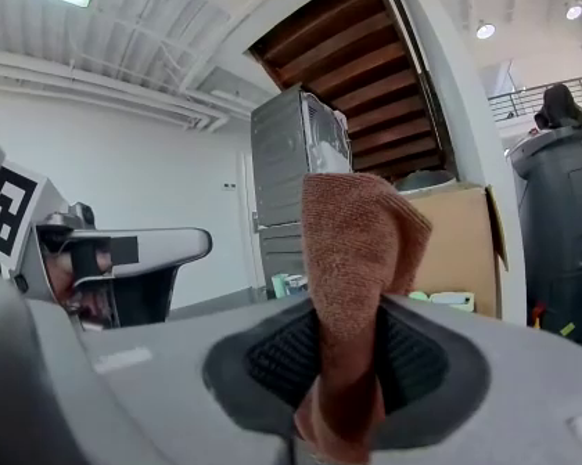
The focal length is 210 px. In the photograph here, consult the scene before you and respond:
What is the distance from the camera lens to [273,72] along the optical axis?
66.32 inches

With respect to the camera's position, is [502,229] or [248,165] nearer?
[502,229]

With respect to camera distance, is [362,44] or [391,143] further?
[391,143]

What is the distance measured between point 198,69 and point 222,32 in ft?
1.501

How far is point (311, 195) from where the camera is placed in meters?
0.096

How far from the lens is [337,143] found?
1.311 meters

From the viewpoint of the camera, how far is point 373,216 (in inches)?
3.43

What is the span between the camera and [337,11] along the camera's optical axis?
1016mm

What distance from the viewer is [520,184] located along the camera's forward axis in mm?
573

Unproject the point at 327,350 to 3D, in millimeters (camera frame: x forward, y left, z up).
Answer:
(96, -15, -57)

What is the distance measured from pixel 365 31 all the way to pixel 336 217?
1.923 meters

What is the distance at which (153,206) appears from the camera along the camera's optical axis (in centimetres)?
227.0

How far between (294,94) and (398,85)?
1.099 metres

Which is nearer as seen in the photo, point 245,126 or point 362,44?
point 362,44

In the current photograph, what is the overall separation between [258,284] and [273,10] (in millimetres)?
3135

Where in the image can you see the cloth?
(348, 296)

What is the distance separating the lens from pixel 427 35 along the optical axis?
0.685 metres

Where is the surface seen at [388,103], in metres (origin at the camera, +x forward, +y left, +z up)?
(1.688, -0.952, 1.307)
